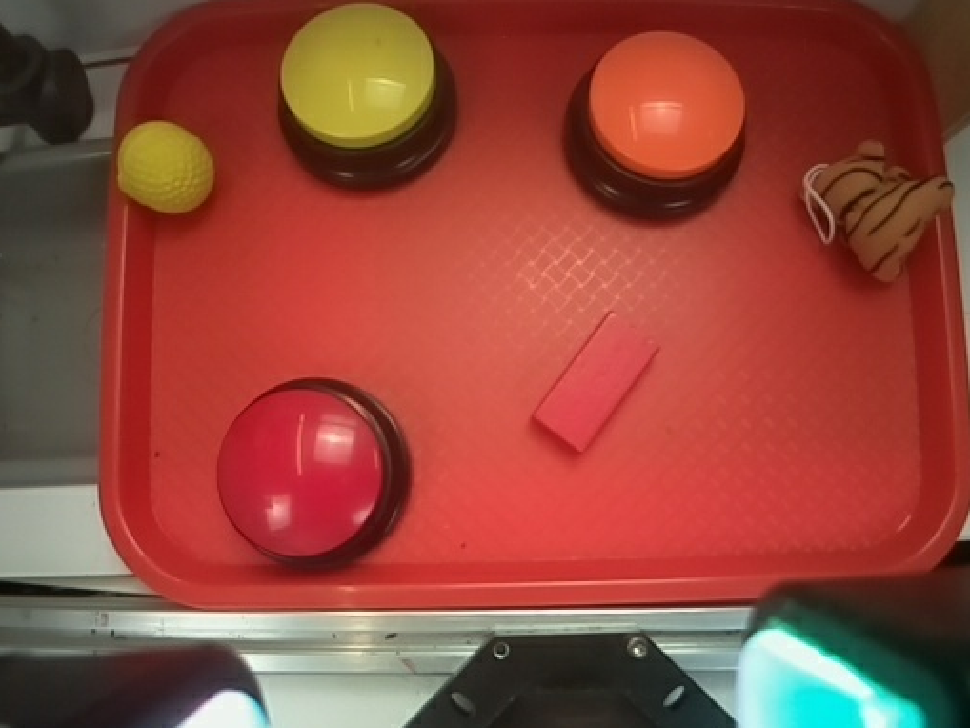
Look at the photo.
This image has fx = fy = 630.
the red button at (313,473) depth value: 26.1 centimetres
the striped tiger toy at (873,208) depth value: 27.1 centimetres
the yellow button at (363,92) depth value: 26.8 centimetres
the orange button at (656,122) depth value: 26.7 centimetres
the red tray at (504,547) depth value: 29.2 centimetres
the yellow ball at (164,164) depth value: 27.0 centimetres
